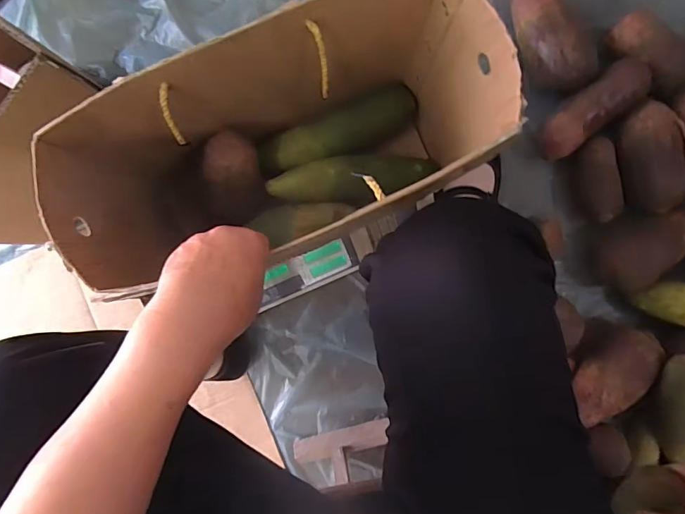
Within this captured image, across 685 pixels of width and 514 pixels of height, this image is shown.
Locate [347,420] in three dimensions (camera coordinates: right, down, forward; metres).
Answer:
(0.005, 0.254, 0.684)

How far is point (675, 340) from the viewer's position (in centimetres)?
65.0

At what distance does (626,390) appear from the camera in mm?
606

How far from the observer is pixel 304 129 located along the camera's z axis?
1.690ft

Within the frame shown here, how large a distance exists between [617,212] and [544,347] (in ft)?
1.489

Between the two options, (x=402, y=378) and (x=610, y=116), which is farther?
(x=610, y=116)

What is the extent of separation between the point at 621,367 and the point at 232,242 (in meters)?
0.576

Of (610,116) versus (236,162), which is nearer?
(236,162)

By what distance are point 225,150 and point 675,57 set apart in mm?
639

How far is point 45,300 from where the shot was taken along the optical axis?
2.327 feet

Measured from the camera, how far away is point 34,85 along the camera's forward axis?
436 mm

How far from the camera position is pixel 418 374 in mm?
306

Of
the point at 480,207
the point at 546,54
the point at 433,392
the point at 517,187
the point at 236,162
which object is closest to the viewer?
the point at 480,207

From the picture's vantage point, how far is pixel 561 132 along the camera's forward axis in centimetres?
64.4

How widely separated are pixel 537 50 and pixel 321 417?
2.084 ft

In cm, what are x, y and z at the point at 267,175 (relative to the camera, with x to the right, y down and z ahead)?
(-9.5, -10.2, 52.9)

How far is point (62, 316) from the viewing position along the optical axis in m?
0.720

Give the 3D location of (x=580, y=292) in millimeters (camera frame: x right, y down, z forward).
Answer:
(363, 54, 695)

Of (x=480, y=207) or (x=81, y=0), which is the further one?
(x=81, y=0)

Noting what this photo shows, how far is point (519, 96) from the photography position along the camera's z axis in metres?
0.327

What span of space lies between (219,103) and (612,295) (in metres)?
0.622

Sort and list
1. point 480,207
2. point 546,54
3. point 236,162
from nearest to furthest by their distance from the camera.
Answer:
point 480,207
point 236,162
point 546,54

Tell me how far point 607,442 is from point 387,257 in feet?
1.801
